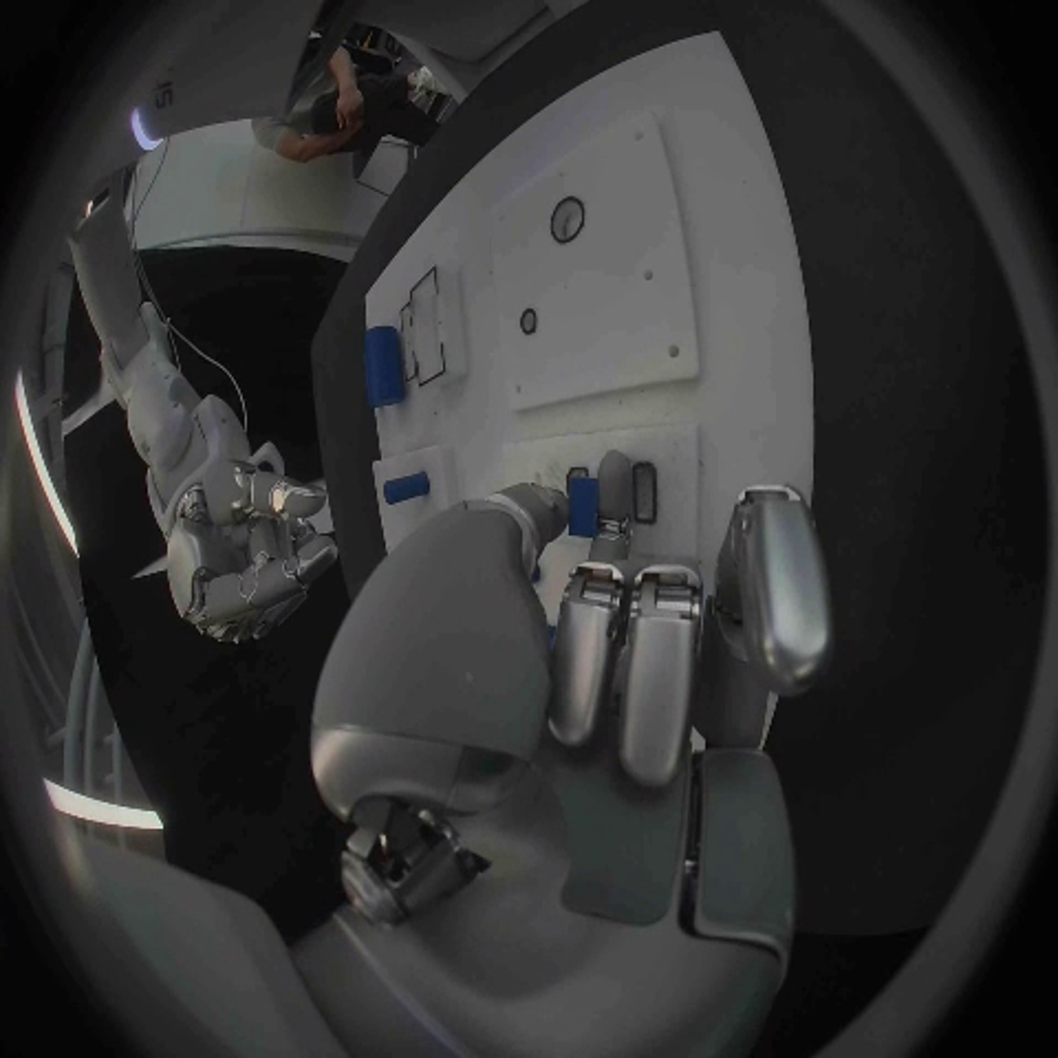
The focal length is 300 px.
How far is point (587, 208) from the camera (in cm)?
11.6
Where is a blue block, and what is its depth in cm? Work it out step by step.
Position in the image: (384, 358)
Edge pixels: (382, 327), (386, 404)
Size in pixels = √((386 − 382)² + (404 − 327)²) = 77 px
Real size ≈ 5.9 cm
Depth = focal length × real size ÷ size in pixels = 300 × 5.9 ÷ 77 = 23.0 cm
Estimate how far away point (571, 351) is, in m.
0.142
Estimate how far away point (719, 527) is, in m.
0.121
